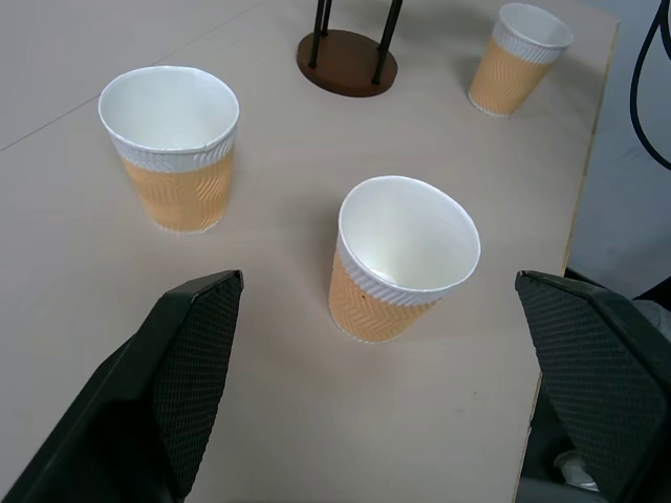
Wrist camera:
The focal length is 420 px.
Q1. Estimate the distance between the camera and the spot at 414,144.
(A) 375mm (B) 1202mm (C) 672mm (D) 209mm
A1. A

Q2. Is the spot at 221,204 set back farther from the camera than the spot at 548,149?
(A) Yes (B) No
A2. B

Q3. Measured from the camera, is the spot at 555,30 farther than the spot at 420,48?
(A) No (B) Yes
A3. A

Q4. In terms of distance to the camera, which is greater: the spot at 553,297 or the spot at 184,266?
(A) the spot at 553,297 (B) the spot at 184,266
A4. B

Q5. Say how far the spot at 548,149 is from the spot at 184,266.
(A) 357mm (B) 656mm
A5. A

